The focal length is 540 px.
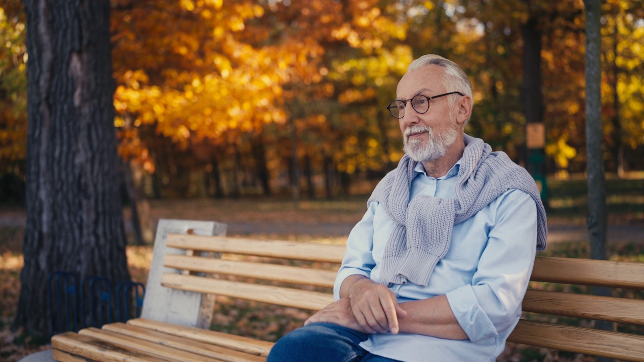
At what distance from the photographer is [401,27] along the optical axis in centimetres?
1495

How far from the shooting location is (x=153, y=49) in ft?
27.0

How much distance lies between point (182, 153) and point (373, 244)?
31824mm

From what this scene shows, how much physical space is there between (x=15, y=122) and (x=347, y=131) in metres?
15.7

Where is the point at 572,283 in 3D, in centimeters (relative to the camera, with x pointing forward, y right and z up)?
(231, 107, -44)

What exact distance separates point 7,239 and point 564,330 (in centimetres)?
1359

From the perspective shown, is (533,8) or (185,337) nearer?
(185,337)

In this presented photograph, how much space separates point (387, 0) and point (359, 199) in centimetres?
1218

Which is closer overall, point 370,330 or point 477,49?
point 370,330

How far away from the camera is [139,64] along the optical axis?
8.43m

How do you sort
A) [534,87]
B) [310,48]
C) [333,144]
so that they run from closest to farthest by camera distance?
[310,48]
[534,87]
[333,144]

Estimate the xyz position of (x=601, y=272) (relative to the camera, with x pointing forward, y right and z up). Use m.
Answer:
(2.22, 1.15, -0.37)

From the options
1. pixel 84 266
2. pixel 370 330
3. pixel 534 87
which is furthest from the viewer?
pixel 534 87

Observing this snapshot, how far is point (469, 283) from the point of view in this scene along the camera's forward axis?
2.24 metres

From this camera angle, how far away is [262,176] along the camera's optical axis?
3419 centimetres

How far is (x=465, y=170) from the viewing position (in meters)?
2.31

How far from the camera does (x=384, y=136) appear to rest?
79.8ft

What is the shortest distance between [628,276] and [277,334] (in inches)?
143

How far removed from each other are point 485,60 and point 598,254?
13662 mm

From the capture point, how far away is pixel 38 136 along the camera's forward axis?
15.2 ft

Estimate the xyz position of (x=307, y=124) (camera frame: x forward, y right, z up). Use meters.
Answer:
(22.17, -0.61, 2.30)

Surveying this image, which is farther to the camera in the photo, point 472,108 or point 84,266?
point 84,266

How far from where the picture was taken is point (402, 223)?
2.36 m
